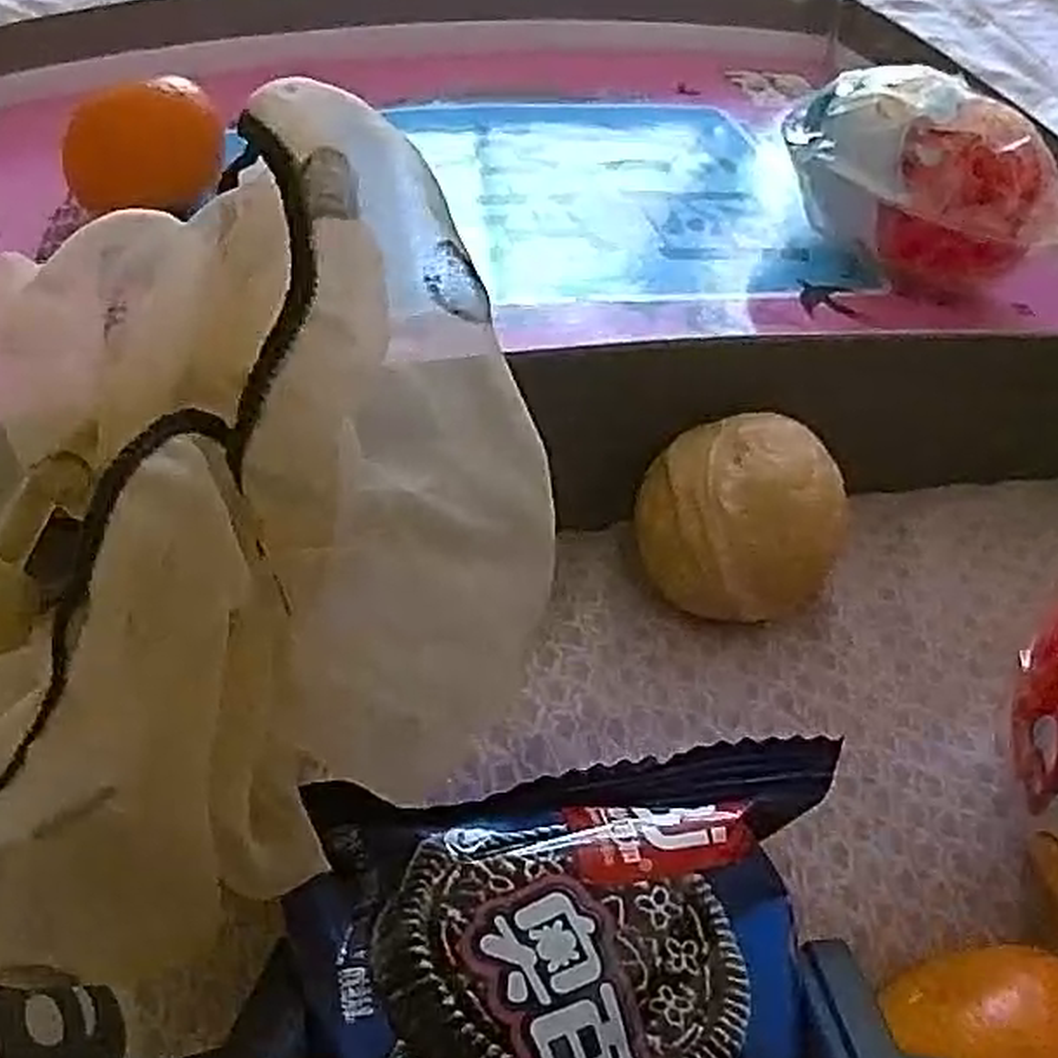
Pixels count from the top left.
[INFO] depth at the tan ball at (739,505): 15 cm
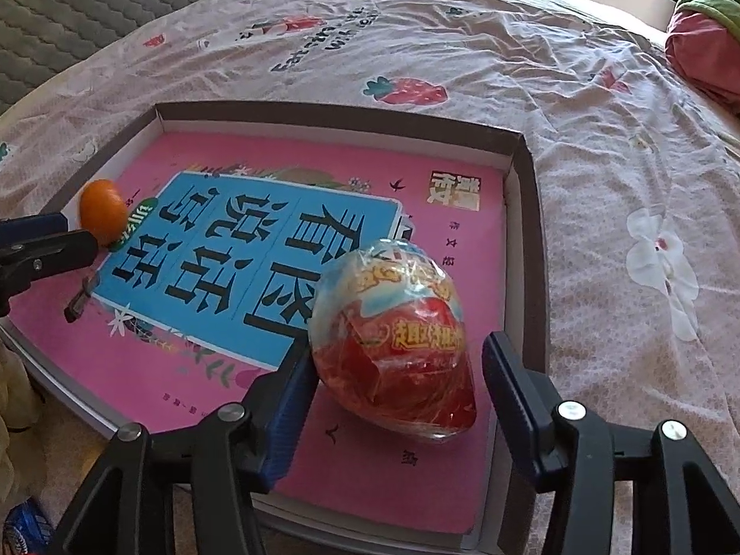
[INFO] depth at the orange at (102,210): 16 cm
